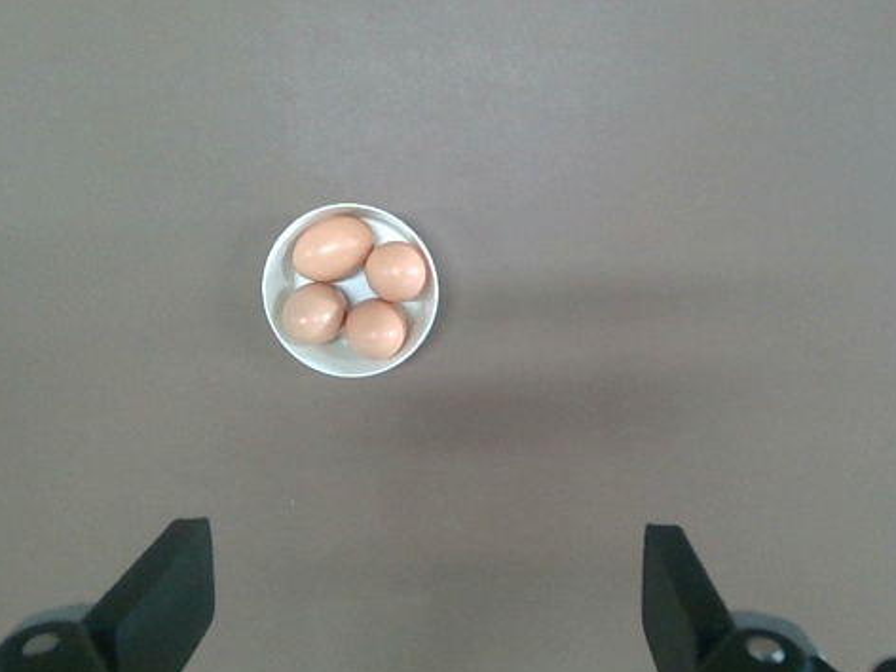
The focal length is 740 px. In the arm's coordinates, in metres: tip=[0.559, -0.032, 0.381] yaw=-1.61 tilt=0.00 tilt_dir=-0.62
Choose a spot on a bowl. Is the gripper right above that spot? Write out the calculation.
Bowl: at (333, 357)
Spot straight below the gripper: (462, 296)
Error right in the image ~ -0.090 m
Error up in the image ~ -0.036 m
Image right, in the arm's axes = (cos(yaw), sin(yaw)) = (cos(-1.61), sin(-1.61)) = (-0.039, -0.999)
Image up, in the arm's axes = (-sin(yaw), cos(yaw)) = (0.999, -0.039)
Move = error right * image right + error up * image up = -0.090 * (-0.039, -0.999) + (-0.036) * (0.999, -0.039) = (-0.032, 0.091) m
Target = tip + move = (0.559, -0.032) + (-0.032, 0.091) = (0.527, 0.059) m
Distance to move = sqrt((-0.032)**2 + 0.091**2) = 0.096 m
Lined up (within 0.02 m)? 0.096 >= 0.02, so no
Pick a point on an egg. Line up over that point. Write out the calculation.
Egg: at (333, 247)
Spot straight below the gripper: (462, 296)
Error right in the image ~ -0.086 m
Error up in the image ~ 0.041 m
Image right, in the arm's axes = (cos(yaw), sin(yaw)) = (cos(-1.61), sin(-1.61)) = (-0.039, -0.999)
Image up, in the arm's axes = (-sin(yaw), cos(yaw)) = (0.999, -0.039)
Move = error right * image right + error up * image up = -0.086 * (-0.039, -0.999) + 0.041 * (0.999, -0.039) = (0.044, 0.084) m
Target = tip + move = (0.559, -0.032) + (0.044, 0.084) = (0.603, 0.052) m
Distance to move = sqrt(0.044**2 + 0.084**2) = 0.095 m
Lined up already (within 0.02 m)? 0.095 >= 0.02, so no
